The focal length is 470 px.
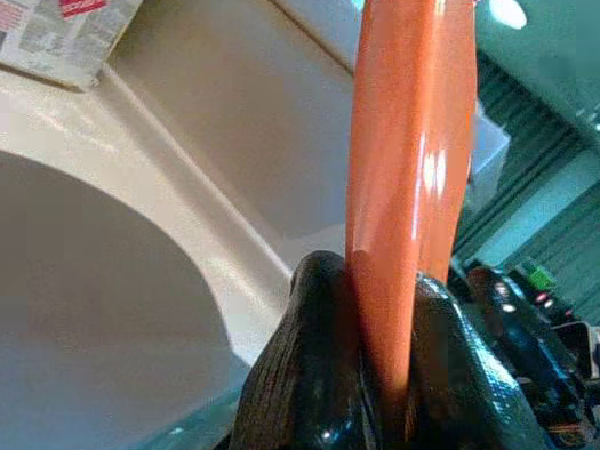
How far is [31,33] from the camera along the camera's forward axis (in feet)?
1.328

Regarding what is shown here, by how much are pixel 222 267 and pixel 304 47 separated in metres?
0.219

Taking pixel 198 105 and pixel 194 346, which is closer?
pixel 194 346

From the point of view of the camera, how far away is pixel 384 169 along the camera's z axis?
67mm

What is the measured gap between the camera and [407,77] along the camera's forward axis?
0.215ft

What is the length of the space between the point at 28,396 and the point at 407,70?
21.3 cm

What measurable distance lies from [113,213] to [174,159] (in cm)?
12.8

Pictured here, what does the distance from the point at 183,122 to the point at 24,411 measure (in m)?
0.347

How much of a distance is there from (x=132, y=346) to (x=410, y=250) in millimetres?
246

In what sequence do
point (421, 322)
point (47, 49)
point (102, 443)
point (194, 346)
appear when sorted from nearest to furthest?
point (421, 322), point (102, 443), point (194, 346), point (47, 49)

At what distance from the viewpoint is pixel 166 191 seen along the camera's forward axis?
0.464 meters

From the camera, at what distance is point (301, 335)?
6.4 centimetres

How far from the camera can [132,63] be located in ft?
1.678

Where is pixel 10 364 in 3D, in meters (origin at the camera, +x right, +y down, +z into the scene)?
(-0.127, 0.062, 0.208)

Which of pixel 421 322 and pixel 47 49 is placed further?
pixel 47 49

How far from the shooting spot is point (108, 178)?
40.4 centimetres

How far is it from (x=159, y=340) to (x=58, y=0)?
0.304 m

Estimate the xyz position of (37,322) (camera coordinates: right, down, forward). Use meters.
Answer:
(-0.131, 0.049, 0.236)

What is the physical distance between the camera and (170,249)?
1.274ft

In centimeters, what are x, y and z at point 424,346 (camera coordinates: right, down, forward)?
(1.7, 1.7, 6.2)

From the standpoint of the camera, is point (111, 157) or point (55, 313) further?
point (111, 157)

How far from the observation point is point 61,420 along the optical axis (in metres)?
0.205

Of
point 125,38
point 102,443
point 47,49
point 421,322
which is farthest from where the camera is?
point 125,38
